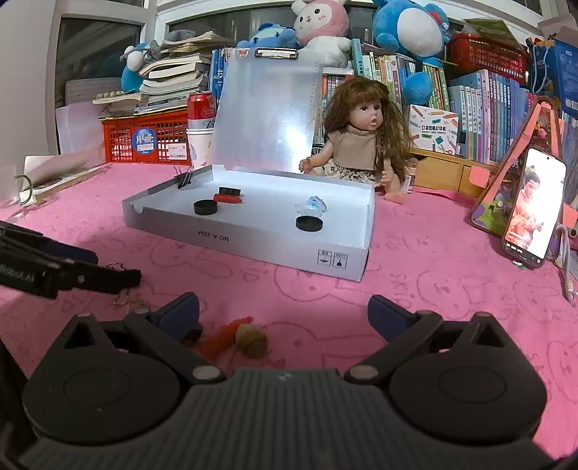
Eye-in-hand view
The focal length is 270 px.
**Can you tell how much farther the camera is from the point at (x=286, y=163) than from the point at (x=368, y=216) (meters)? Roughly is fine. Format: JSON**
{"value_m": 0.18}

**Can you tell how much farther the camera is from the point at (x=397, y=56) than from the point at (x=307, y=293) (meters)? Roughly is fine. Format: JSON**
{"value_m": 0.28}

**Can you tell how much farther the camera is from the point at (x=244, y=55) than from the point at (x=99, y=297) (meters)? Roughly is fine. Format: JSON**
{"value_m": 0.34}

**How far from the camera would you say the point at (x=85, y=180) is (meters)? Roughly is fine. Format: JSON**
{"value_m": 0.54}

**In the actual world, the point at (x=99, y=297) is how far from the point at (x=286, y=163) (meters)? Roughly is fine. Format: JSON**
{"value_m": 0.44}

